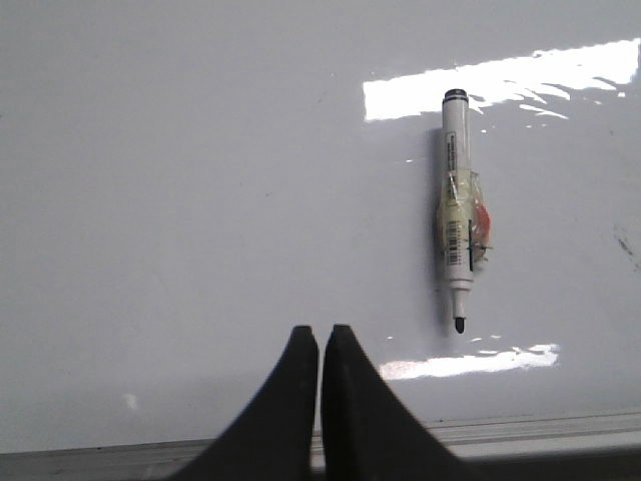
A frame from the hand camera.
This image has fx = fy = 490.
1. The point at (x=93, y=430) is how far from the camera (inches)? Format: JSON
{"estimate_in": 10.3}
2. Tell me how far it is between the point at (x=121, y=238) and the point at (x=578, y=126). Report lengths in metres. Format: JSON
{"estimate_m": 0.283}
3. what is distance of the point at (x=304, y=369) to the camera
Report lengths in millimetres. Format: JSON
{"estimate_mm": 91}
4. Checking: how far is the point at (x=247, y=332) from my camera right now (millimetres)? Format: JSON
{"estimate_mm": 275}
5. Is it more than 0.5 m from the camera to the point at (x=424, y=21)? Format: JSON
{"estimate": false}
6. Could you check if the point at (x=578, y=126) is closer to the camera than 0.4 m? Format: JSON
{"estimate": true}
